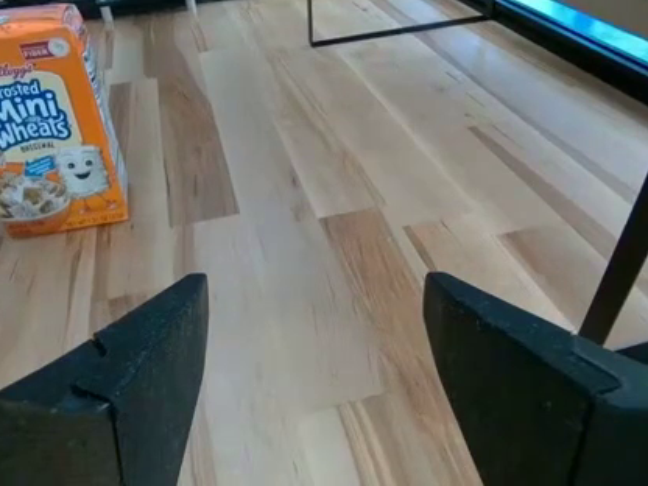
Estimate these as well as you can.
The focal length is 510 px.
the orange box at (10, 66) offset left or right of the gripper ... Left 14.3cm.
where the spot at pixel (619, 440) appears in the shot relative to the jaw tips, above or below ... Below.
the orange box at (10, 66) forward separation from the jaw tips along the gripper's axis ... 16.1cm.
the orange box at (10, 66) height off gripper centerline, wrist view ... Up 3.3cm.
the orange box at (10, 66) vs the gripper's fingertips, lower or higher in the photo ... Higher.
